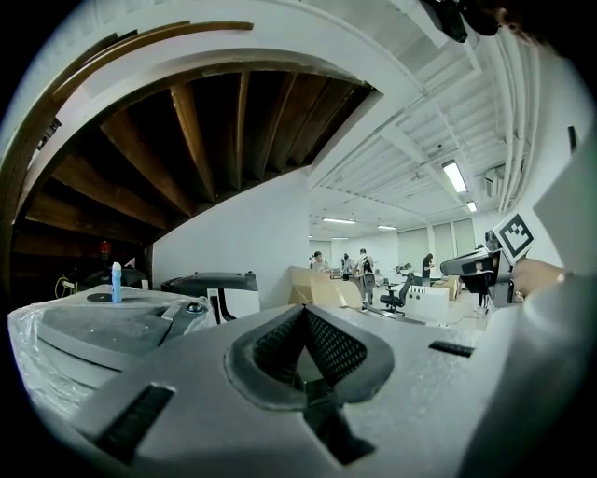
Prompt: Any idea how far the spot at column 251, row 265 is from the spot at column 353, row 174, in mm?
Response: 2081 mm

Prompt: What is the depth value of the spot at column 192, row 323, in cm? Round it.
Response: 25 cm

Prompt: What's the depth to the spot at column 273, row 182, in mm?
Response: 1588 mm

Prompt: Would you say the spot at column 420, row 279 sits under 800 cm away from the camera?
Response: yes

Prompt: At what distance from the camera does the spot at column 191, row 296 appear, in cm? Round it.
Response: 73 cm

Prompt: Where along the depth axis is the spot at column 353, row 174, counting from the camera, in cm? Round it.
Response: 216 cm

